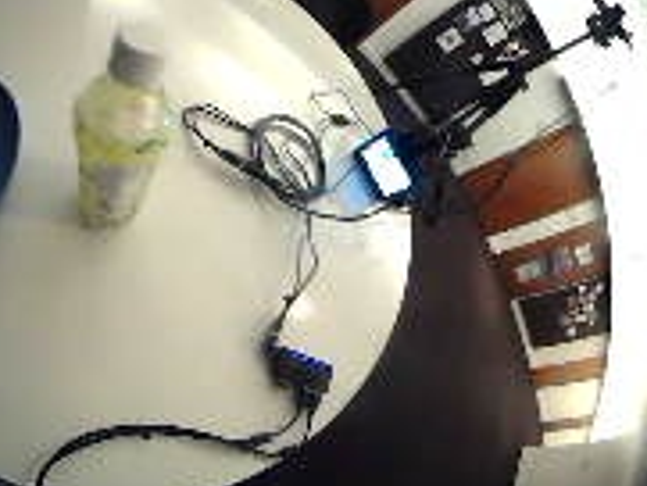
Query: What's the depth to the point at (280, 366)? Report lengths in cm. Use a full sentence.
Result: From the viewpoint of this photo, the point at (280, 366) is 30.8 cm away.
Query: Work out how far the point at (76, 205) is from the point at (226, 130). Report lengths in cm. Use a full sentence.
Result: A straight line from the point at (76, 205) to the point at (226, 130) would be 23.6 cm long.
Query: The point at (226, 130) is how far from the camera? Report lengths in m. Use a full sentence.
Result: The camera sees the point at (226, 130) at a depth of 0.366 m.
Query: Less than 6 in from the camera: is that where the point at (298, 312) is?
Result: no
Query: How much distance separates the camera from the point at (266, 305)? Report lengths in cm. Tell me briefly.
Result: The point at (266, 305) sits 33.7 cm from the camera.
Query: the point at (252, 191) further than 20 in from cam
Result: no
